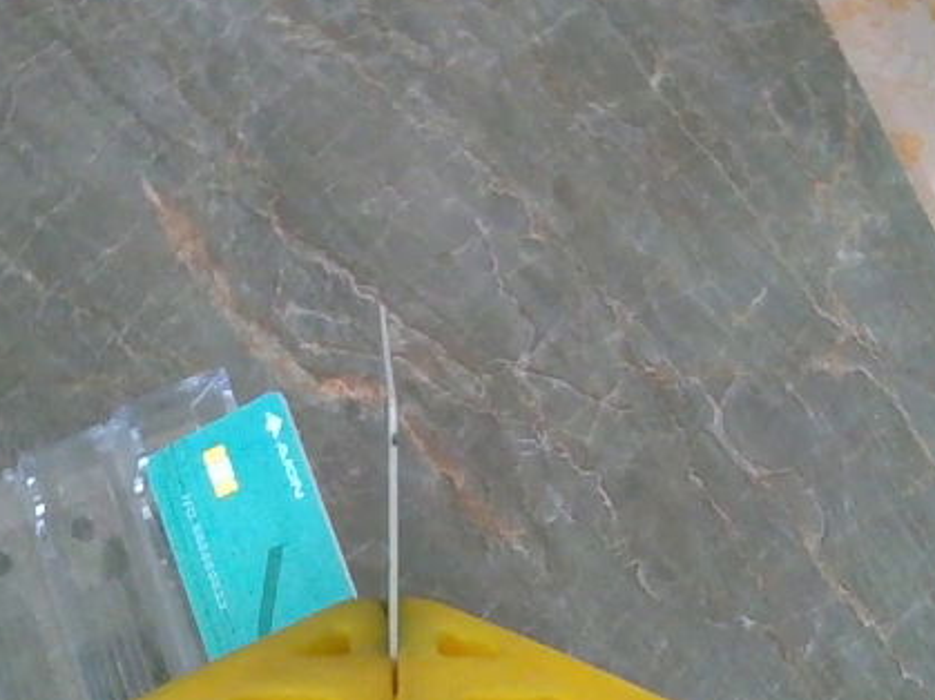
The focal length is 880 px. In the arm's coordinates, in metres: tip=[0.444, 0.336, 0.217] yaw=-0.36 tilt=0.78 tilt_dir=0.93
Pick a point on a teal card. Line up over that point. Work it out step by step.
Teal card: at (251, 536)
Going straight down, the gripper lands at: (284, 611)
Offset right in the picture ≈ -0.008 m
Offset up in the picture ≈ 0.015 m
Picture right, in the arm's axes = (cos(yaw), sin(yaw)) = (cos(-0.36), sin(-0.36)) = (0.936, -0.352)
Picture up, in the arm's axes = (-sin(yaw), cos(yaw)) = (0.352, 0.936)
Move = offset right × picture right + offset up × picture up = -0.008 × (0.936, -0.352) + 0.015 × (0.352, 0.936) = (-0.002, 0.017) m
Goal = tip + move = (0.444, 0.336) + (-0.002, 0.017) = (0.442, 0.353) m
Length of the move = √((-0.002)² + 0.017²) = 0.017 m
Lined up to begin with (within 0.02 m)? 0.017 < 0.02, so yes
